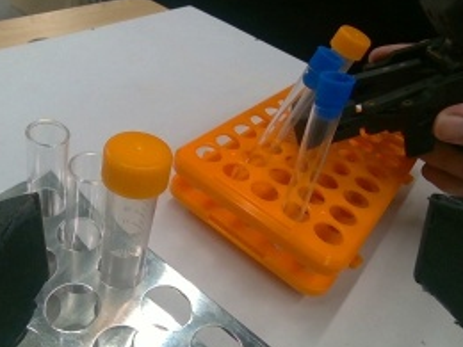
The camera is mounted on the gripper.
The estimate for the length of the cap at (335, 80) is 0.021 meters.
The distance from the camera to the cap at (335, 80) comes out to 0.183 meters.
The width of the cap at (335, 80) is 0.014 meters.
